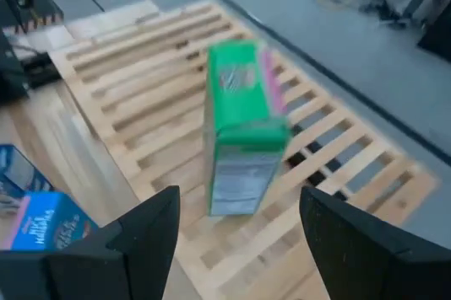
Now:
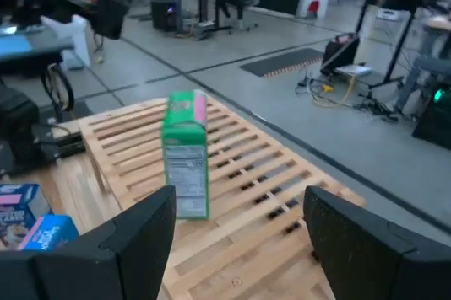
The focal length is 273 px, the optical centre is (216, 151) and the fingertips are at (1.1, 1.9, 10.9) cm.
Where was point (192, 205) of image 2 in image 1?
[241, 206]
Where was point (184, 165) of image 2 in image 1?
[243, 173]
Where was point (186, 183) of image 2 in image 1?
[239, 189]
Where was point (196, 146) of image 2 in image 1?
[269, 154]
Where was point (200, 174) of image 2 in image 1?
[263, 179]
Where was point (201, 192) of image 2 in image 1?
[257, 195]
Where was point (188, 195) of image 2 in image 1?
[239, 198]
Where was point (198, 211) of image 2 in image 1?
[246, 210]
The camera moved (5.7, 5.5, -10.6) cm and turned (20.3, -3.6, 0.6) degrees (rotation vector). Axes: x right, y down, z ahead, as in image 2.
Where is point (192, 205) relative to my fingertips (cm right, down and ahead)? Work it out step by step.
Same point in image 1: (241, 206)
Lens distortion: small
With the camera's turn undone = (241, 206) rotated by (-20.3, 3.6, -0.6) degrees = (265, 320)
Parallax in y = 320 − 205 = 115 px
Pixels from centre = 320 − 151 = 169 px
Depth = (focal length × move down − pixels from centre × move ahead) ÷ parallax = (273 × 5.5 − 169 × (-10.6)) ÷ 115 = (1501.5 − (-1791.4)) ÷ 115 = 3292.9 ÷ 115 = 28.6 cm
Right of the camera = (x − centre x) × depth ÷ focal length = (192 − 216) × 28.6 ÷ 273 = -2.5 cm
Down from the camera = (y − centre y) × depth ÷ focal length = (205 − 151) × 28.6 ÷ 273 = 5.7 cm
Offset = (right, down, depth) − fingertips = (-2.5, 5.7, 28.6) − (1.1, 1.9, 10.9) = (-3.6, 3.8, 17.7) cm
Would closing now pinch that exact spot? no
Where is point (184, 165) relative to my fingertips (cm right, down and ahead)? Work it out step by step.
Same point in image 1: (243, 173)
Lens distortion: small
With the camera's turn undone = (243, 173) rotated by (-20.3, 3.6, -0.6) degrees = (265, 278)
Parallax in y = 278 − 165 = 113 px
Pixels from centre = 278 − 151 = 127 px
Depth = (focal length × move down − pixels from centre × move ahead) ÷ parallax = (273 × 5.5 − 127 × (-10.6)) ÷ 113 = (1501.5 − (-1346.2)) ÷ 113 = 2847.7 ÷ 113 = 25.2 cm
Right of the camera = (x − centre x) × depth ÷ focal length = (184 − 216) × 25.2 ÷ 273 = -3.0 cm
Down from the camera = (y − centre y) × depth ÷ focal length = (165 − 151) × 25.2 ÷ 273 = 1.3 cm
Offset = (right, down, depth) − fingertips = (-3.0, 1.3, 25.2) − (1.1, 1.9, 10.9) = (-4.1, -0.6, 14.3) cm
Would closing now pinch that exact spot? no
